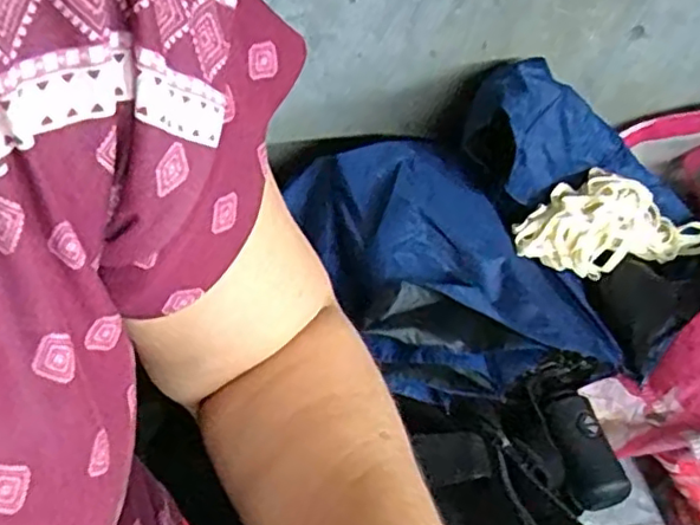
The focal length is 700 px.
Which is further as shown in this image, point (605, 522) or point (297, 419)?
point (605, 522)

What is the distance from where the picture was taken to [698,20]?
546 millimetres

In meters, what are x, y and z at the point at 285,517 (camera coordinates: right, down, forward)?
(-0.023, 0.092, 0.251)

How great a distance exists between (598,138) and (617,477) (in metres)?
0.26

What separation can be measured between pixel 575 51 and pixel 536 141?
0.295ft

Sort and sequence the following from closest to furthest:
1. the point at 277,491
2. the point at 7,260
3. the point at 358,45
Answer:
the point at 7,260 < the point at 277,491 < the point at 358,45

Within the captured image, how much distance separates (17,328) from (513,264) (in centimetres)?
34.0

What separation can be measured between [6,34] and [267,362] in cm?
17.1

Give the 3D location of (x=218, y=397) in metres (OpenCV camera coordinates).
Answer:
(-0.058, 0.059, 0.304)

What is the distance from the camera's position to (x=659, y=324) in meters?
0.46

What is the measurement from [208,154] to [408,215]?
0.836ft

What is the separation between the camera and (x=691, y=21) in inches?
21.50

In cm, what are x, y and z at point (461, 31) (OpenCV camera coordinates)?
(8.1, -16.9, 51.0)

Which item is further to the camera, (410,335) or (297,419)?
(410,335)

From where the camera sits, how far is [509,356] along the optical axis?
0.43 m

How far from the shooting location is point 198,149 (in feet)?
0.67

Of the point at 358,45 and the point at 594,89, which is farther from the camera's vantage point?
the point at 594,89

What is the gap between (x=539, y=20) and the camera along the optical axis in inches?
20.15

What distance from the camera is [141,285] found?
0.707ft

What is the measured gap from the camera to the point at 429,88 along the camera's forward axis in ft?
1.76

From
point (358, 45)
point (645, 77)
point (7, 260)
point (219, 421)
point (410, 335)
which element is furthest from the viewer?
point (645, 77)

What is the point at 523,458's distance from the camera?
391mm

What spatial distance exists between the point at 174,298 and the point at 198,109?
0.214ft
